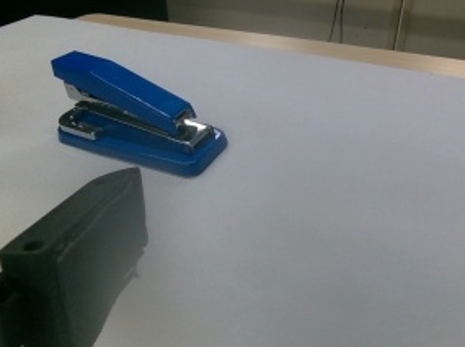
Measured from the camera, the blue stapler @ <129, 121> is 25.4 cm away.
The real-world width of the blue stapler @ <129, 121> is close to 5.8 cm.
